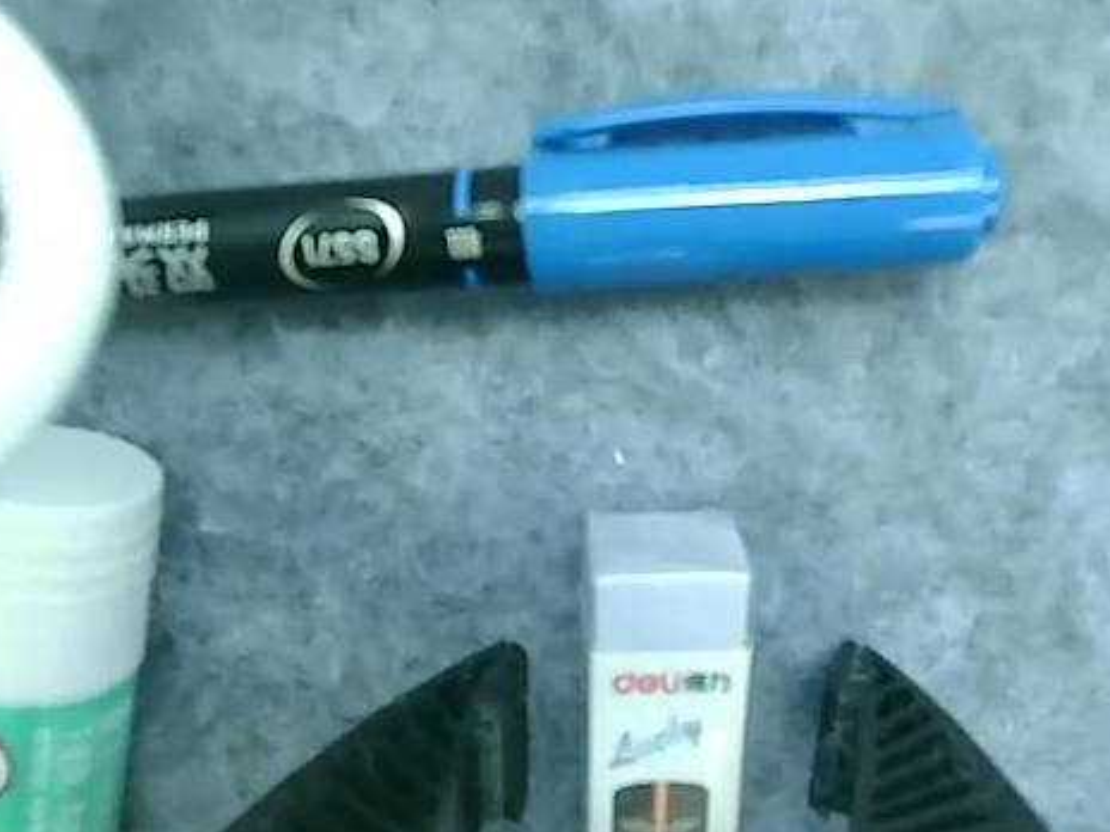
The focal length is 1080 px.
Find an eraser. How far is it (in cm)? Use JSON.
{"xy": [668, 766], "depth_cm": 10.8}
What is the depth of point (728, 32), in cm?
9.7
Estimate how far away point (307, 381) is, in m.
0.110
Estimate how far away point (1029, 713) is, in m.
0.122
